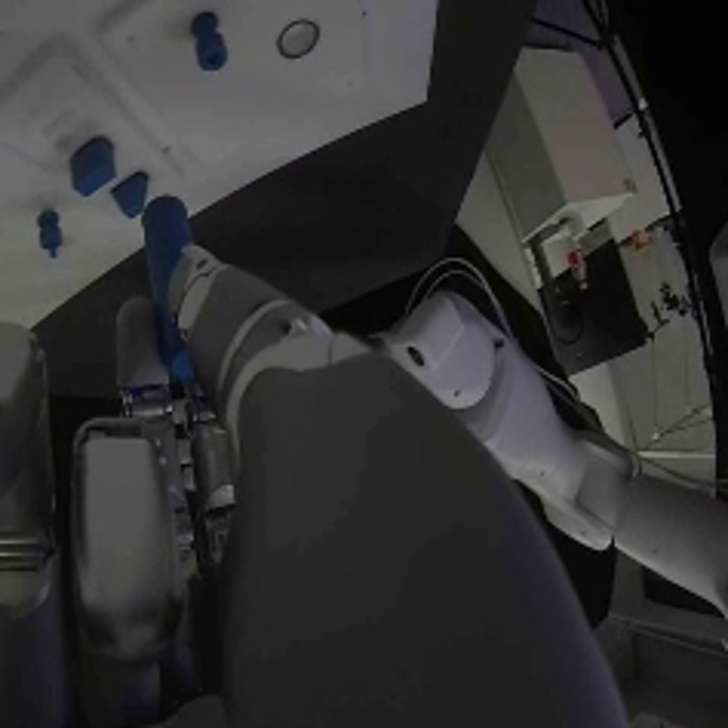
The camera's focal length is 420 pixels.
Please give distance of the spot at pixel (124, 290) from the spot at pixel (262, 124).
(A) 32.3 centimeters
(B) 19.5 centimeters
(B)

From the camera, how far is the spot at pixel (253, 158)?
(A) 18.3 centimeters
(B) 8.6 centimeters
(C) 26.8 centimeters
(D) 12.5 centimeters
(C)

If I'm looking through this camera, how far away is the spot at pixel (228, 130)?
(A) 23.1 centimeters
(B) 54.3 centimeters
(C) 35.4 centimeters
(A)

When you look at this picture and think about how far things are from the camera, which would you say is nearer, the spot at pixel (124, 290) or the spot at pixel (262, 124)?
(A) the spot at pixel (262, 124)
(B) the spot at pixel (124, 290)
(A)

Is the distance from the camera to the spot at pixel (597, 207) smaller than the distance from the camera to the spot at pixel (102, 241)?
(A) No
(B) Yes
(A)

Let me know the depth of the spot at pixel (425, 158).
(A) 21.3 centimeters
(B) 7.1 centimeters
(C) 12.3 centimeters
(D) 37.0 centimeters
(D)

